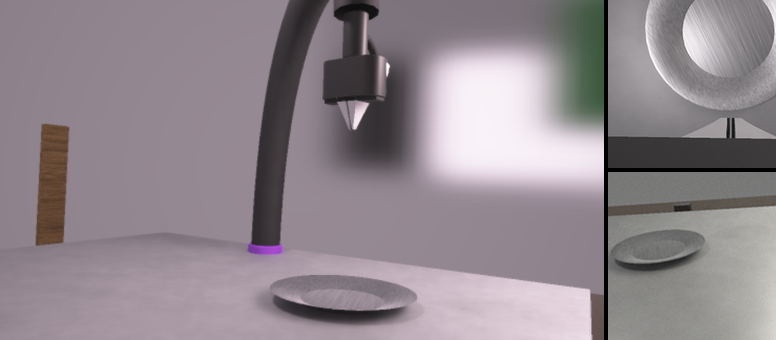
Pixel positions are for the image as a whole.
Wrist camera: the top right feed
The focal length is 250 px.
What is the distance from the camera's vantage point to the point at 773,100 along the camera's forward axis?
15.28 inches

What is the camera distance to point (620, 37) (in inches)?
15.42

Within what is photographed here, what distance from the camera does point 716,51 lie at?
1.220 ft

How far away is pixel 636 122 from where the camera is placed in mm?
438

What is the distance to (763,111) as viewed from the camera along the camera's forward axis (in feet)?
1.302

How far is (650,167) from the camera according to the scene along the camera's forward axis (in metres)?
0.044

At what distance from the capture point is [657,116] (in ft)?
1.406
